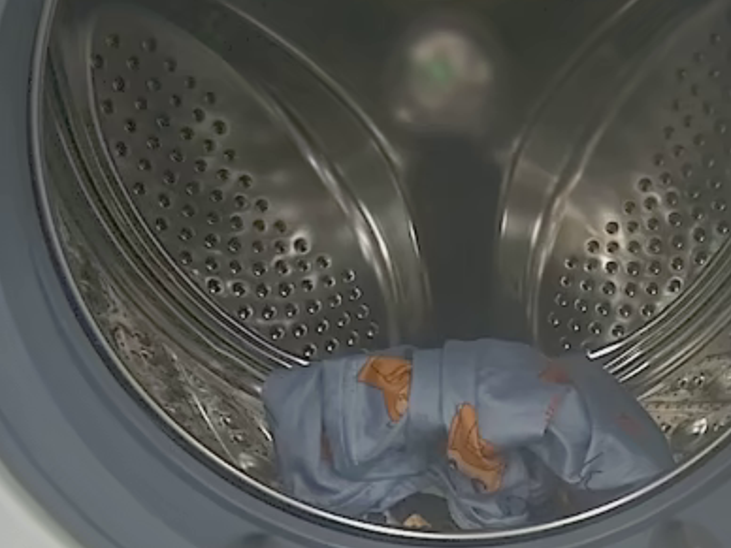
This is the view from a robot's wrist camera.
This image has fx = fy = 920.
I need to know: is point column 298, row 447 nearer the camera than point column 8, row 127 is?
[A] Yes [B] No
B
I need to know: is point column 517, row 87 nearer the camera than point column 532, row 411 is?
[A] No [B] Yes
A
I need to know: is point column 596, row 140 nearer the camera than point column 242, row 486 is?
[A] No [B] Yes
A
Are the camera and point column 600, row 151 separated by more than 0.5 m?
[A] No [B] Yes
B
